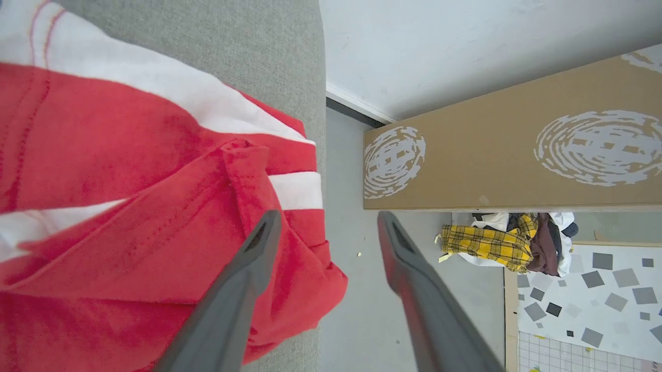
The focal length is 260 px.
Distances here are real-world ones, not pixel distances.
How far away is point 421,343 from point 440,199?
0.58 m

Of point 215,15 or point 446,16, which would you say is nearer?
point 215,15

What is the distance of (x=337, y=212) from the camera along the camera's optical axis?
67.9 cm

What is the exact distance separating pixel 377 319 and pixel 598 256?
3.813ft

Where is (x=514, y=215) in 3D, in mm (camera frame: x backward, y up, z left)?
(-913, -112, -673)

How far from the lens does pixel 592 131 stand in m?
0.41

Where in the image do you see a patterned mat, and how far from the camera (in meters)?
[595,299], 1.106 meters

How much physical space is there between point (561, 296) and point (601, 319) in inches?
6.61

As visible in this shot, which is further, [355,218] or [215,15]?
[355,218]

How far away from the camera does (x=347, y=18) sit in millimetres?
406

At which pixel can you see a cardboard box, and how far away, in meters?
(506, 155), 0.508 meters

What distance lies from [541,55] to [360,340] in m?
0.78

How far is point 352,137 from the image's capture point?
0.73 metres

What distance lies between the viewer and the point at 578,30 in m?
0.40

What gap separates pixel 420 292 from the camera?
0.235ft

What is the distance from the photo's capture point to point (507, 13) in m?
0.38

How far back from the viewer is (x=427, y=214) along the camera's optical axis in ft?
3.08

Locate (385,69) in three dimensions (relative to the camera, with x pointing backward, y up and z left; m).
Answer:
(-0.529, 0.241, -0.116)

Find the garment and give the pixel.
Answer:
(129, 206)

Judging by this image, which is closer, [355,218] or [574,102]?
[574,102]
